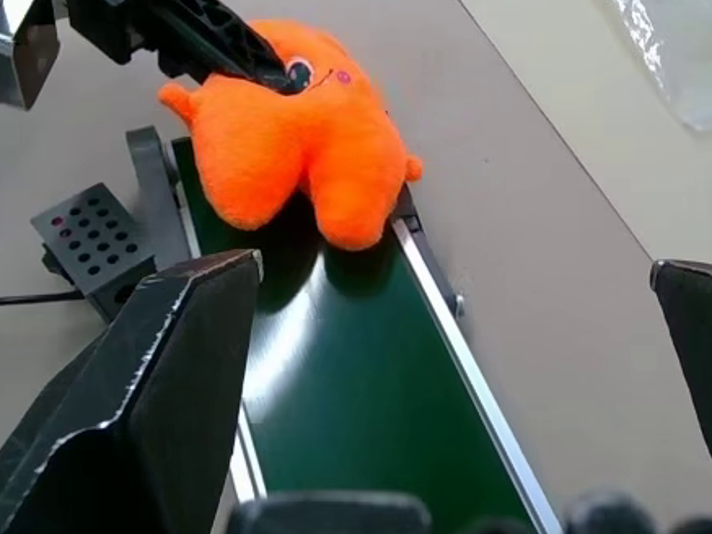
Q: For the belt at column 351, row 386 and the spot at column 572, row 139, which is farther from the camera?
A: the spot at column 572, row 139
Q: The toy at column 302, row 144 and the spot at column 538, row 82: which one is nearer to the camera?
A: the toy at column 302, row 144
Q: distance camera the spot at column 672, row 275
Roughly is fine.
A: about 0.10m
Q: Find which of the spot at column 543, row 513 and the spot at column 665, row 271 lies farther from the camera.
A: the spot at column 543, row 513
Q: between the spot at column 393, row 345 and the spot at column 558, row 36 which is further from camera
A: the spot at column 558, row 36
